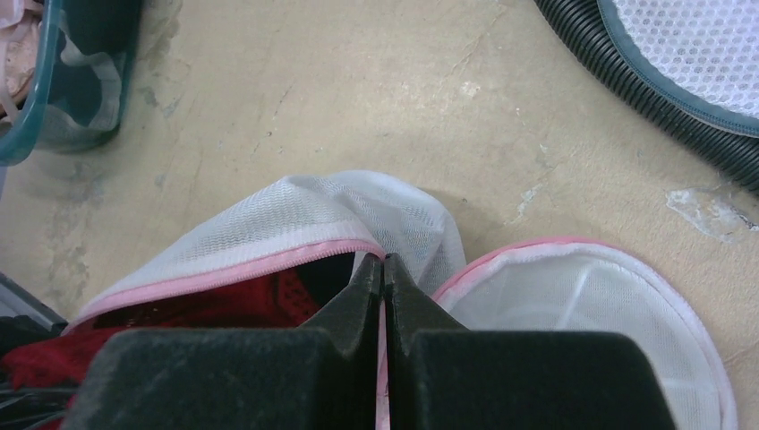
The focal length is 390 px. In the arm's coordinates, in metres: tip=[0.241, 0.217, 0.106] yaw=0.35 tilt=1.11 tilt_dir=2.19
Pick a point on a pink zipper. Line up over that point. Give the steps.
Pink zipper: at (193, 284)
Spot straight below the gripper: (446, 265)
Error right in the picture ≈ -0.052 m
Error up in the picture ≈ -0.009 m
Picture right, in the arm's axes = (cos(yaw), sin(yaw)) = (cos(0.35), sin(0.35)) = (0.939, 0.343)
Picture up, in the arm's axes = (-sin(yaw), cos(yaw)) = (-0.343, 0.939)
Move = error right × picture right + error up × picture up = -0.052 × (0.939, 0.343) + (-0.009) × (-0.343, 0.939) = (-0.046, -0.026) m
New position = tip + move = (0.241, 0.217) + (-0.046, -0.026) = (0.195, 0.191) m
Length of the move = √((-0.046)² + (-0.026)²) = 0.053 m
Lined up before moving (within 0.02 m)? 0.053 ≥ 0.02, so no
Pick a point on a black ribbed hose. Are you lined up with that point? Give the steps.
Black ribbed hose: at (729, 150)
Spot straight below the gripper: (446, 265)
Error right in the picture ≈ 0.125 m
Error up in the picture ≈ 0.046 m
Picture right, in the arm's axes = (cos(yaw), sin(yaw)) = (cos(0.35), sin(0.35)) = (0.939, 0.343)
Picture up, in the arm's axes = (-sin(yaw), cos(yaw)) = (-0.343, 0.939)
Move = error right × picture right + error up × picture up = 0.125 × (0.939, 0.343) + 0.046 × (-0.343, 0.939) = (0.102, 0.086) m
New position = tip + move = (0.241, 0.217) + (0.102, 0.086) = (0.343, 0.303) m
Length of the move = √(0.102² + 0.086²) = 0.133 m
Lined up (within 0.02 m)? 0.133 ≥ 0.02, so no
